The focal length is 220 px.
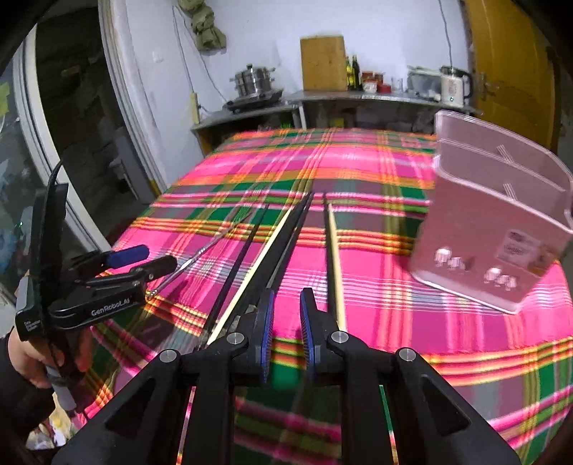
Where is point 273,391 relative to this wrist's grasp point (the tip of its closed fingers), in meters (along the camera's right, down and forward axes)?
(-0.009, 0.078, 0.009)

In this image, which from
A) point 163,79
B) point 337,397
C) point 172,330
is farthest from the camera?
point 163,79

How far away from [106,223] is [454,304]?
286.8 centimetres

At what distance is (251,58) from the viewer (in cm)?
122.3

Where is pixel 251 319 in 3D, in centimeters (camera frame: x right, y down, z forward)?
(-1.4, 3.4, 9.1)

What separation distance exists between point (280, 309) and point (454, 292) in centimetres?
16.9

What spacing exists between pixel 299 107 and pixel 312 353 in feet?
4.17

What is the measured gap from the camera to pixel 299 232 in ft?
0.85

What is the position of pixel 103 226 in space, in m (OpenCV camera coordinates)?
(-2.096, -0.157, 1.912)

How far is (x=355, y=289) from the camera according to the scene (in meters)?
0.19

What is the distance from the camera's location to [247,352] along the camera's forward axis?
72mm

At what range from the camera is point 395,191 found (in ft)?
0.94

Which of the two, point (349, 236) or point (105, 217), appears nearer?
point (349, 236)

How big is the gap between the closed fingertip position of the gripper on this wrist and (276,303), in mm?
73

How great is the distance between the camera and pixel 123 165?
5.206ft

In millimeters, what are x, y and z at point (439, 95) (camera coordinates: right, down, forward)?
(911, -852, 838)

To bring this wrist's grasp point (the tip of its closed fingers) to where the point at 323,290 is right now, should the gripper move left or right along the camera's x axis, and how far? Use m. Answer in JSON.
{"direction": "right", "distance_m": 0.035}

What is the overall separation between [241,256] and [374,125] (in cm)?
147.5

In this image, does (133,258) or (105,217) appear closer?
(133,258)

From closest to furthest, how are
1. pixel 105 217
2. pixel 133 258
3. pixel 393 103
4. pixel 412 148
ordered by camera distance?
pixel 133 258
pixel 412 148
pixel 393 103
pixel 105 217

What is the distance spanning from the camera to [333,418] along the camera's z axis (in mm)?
114

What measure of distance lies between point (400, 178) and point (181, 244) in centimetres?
35.0

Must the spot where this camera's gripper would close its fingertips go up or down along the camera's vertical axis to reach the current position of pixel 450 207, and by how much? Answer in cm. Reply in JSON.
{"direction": "up", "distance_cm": 6.0}

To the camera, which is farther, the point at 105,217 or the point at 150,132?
the point at 105,217

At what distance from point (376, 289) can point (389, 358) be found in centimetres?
12.6

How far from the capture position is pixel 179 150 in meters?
1.22

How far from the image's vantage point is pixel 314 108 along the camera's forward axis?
1.27 meters
